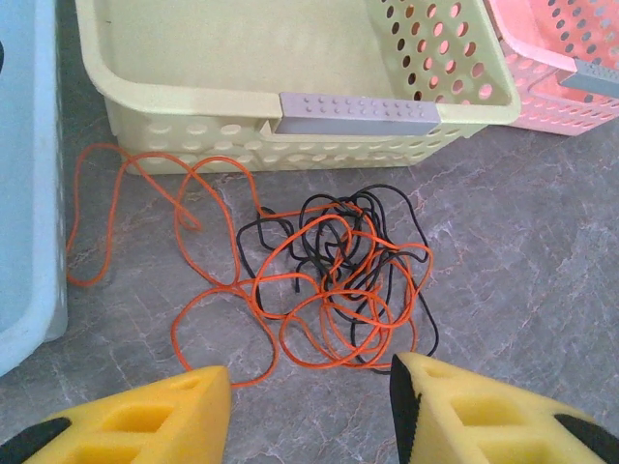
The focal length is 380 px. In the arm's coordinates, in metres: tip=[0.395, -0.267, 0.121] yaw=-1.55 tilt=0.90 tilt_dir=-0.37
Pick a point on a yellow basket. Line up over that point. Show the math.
Yellow basket: at (274, 84)
Going straight down, the gripper lands at: (219, 375)
Error right in the picture ≈ 0.021 m
Error up in the picture ≈ 0.176 m
Picture right, in the arm's axes = (cos(yaw), sin(yaw)) = (cos(-1.55), sin(-1.55)) = (0.021, -1.000)
Picture up, in the arm's axes = (-sin(yaw), cos(yaw)) = (1.000, 0.021)
Move = error right × picture right + error up × picture up = 0.021 × (0.021, -1.000) + 0.176 × (1.000, 0.021) = (0.176, -0.017) m
Goal = tip + move = (0.395, -0.267) + (0.176, -0.017) = (0.571, -0.284) m
Length of the move = √(0.176² + (-0.017)²) = 0.177 m
Lined up before moving (within 0.02 m)? 0.177 ≥ 0.02, so no
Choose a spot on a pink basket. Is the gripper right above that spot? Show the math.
Pink basket: at (559, 43)
Going straight down, the gripper lands at: (219, 375)
Error right in the picture ≈ 0.315 m
Error up in the picture ≈ 0.313 m
Picture right, in the arm's axes = (cos(yaw), sin(yaw)) = (cos(-1.55), sin(-1.55)) = (0.021, -1.000)
Picture up, in the arm's axes = (-sin(yaw), cos(yaw)) = (1.000, 0.021)
Move = error right × picture right + error up × picture up = 0.315 × (0.021, -1.000) + 0.313 × (1.000, 0.021) = (0.320, -0.308) m
Goal = tip + move = (0.395, -0.267) + (0.320, -0.308) = (0.715, -0.575) m
Length of the move = √(0.320² + (-0.308)²) = 0.444 m
Lined up (within 0.02 m)? 0.444 ≥ 0.02, so no
